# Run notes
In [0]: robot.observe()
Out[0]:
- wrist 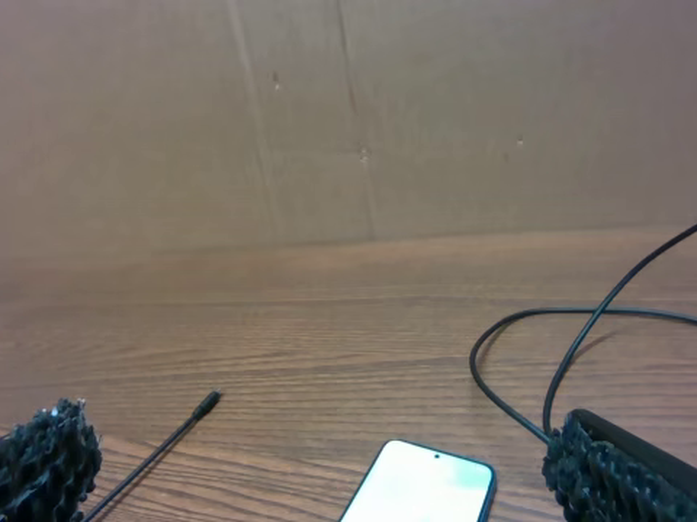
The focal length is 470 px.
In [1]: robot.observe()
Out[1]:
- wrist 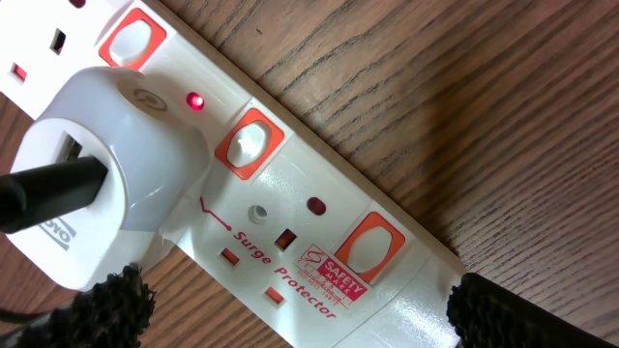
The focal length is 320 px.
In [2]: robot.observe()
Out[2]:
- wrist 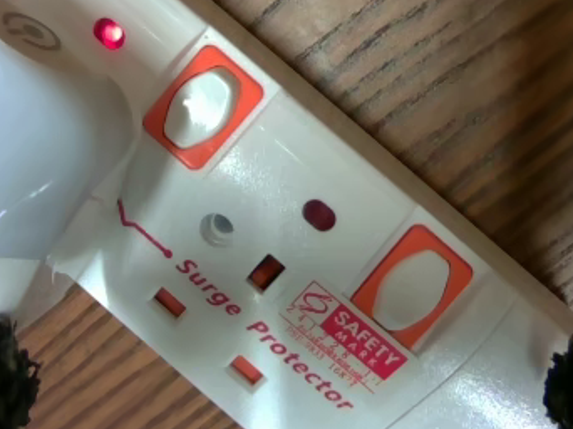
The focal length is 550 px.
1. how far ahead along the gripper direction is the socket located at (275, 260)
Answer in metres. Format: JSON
{"estimate_m": 0.019}
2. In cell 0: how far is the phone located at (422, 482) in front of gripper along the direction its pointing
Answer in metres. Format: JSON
{"estimate_m": 0.129}
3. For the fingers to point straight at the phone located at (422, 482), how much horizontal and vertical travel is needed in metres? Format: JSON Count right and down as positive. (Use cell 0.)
{"right_m": 0.053, "down_m": 0.167}
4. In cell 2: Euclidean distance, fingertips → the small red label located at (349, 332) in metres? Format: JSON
{"estimate_m": 0.017}
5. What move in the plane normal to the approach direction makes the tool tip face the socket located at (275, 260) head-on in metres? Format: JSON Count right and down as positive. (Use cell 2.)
{"right_m": -0.005, "down_m": -0.007}
